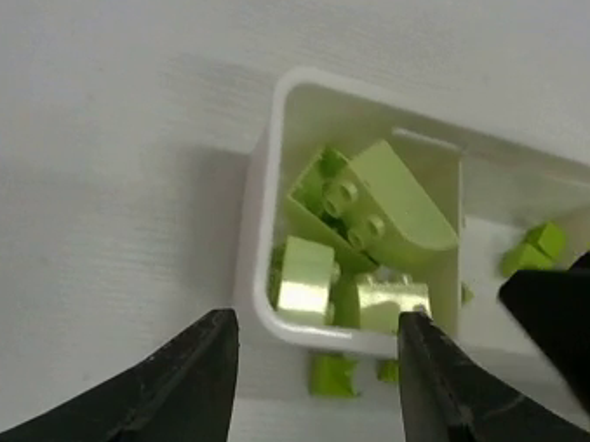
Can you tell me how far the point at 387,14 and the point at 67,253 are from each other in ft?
0.644

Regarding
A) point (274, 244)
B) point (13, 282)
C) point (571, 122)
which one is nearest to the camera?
point (13, 282)

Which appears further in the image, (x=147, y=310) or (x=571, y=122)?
(x=571, y=122)

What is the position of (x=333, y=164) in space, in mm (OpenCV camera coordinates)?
(16, -23, 281)

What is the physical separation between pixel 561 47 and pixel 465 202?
13.8 centimetres

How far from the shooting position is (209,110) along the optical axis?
29.6cm

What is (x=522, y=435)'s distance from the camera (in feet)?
0.252

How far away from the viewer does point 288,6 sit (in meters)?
0.326

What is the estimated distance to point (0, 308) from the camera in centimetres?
24.5

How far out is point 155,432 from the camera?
0.086m

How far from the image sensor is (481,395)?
92 millimetres

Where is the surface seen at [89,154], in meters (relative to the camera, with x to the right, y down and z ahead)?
(-0.079, -0.026, 0.272)

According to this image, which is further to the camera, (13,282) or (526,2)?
(526,2)

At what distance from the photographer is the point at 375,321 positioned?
0.834 ft

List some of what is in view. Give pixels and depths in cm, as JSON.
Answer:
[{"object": "white tray", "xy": [267, 199], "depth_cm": 22.5}, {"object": "loose green lego", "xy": [336, 375], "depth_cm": 27.1}]

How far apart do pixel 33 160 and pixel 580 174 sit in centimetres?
22.4

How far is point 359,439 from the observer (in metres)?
0.278

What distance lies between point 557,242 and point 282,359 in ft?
0.478
